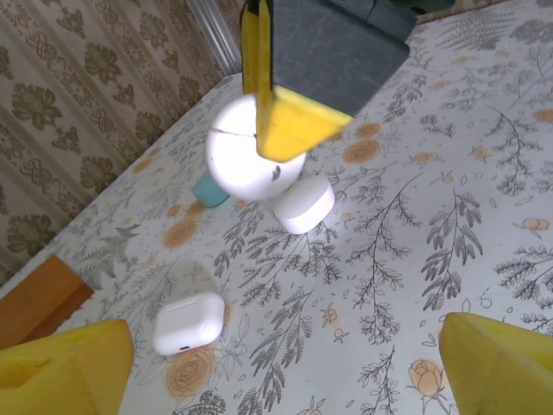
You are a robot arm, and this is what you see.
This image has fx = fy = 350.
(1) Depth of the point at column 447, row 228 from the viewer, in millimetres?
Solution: 251 mm
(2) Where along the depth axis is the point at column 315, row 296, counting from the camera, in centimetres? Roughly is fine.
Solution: 25 cm
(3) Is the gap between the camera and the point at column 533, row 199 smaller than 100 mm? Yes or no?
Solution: No
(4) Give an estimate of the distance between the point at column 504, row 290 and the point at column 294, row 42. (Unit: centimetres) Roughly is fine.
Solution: 19 cm
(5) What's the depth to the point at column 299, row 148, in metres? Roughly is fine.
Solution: 0.15 m
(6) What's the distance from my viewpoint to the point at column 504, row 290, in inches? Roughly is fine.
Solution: 8 in
